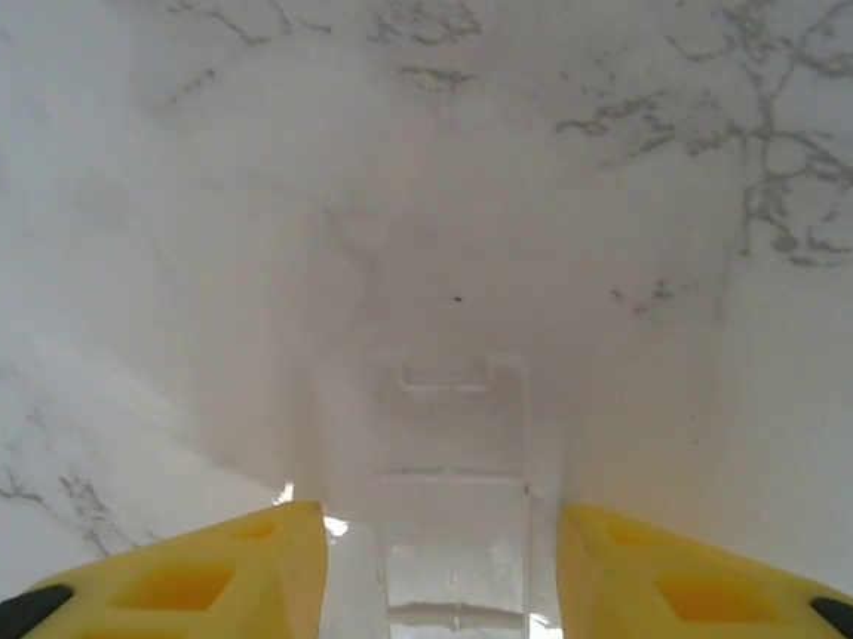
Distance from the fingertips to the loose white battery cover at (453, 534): 2 millimetres.
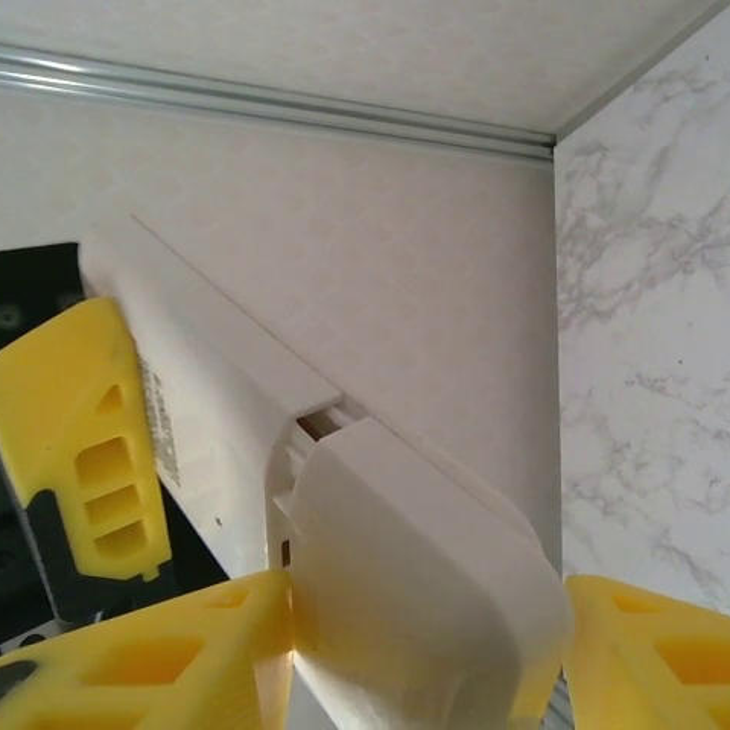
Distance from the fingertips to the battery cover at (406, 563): 31 millimetres.
